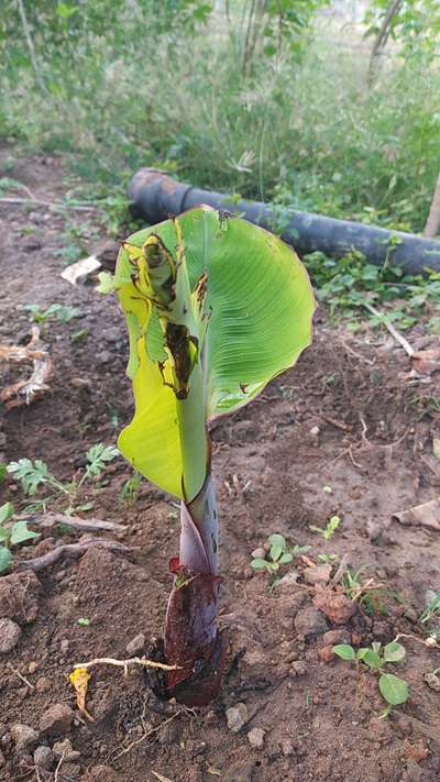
Decide: the small green seedling at (50,481) or the yellow dried leaf fragment, larger in actual size.
Answer: The small green seedling
What does the dry twig at (69,552) measure lengthwise? Give it in centimeters.
Answer: 10.5 cm
How long would a straight line from the yellow dried leaf fragment at (81,689) to the small green seedling at (50,481) be? Give it in centimeters.
Answer: 25.4 cm
Estimate the distance from the camera to the yellow dried leaf fragment. Give it in centimeters.
Answer: 68.7 cm
How far into the scene is the dry twig at (69,552), counting from the camera? Give it in centimeters.
Answer: 80.0 cm
